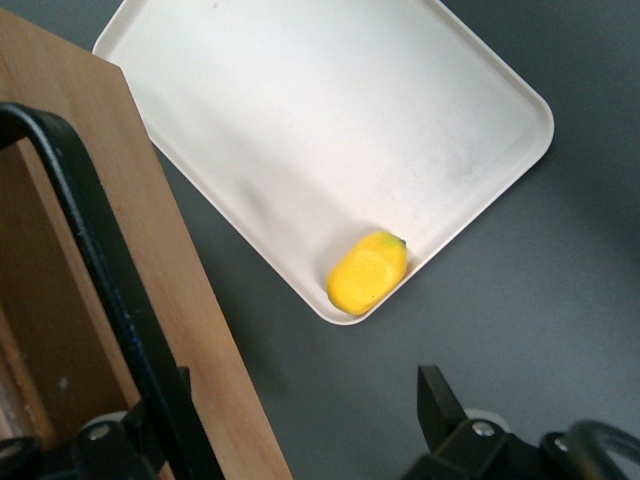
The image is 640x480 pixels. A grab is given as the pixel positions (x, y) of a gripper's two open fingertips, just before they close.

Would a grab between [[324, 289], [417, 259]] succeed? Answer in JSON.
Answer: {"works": true}

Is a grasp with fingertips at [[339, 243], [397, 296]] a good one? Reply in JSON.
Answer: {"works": true}

